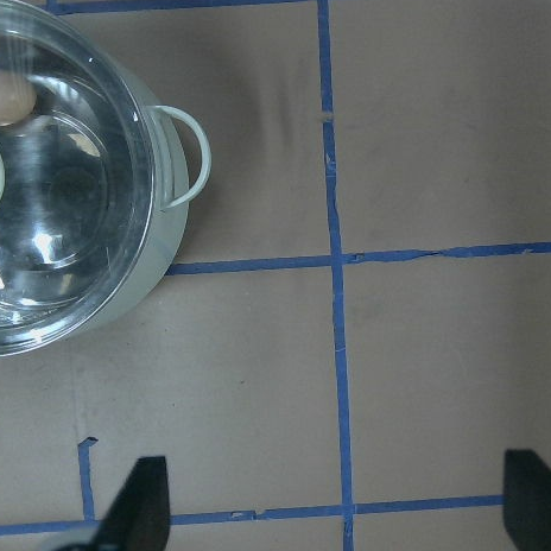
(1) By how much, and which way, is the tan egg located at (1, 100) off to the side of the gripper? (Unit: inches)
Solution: 9.3 to the left
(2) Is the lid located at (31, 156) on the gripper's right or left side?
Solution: left
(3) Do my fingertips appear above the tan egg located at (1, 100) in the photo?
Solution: no
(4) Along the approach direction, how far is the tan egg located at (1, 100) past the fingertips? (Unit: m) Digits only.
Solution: 0.279
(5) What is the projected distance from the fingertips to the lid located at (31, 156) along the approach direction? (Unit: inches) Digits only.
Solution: 12.0
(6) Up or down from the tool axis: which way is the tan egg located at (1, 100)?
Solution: up
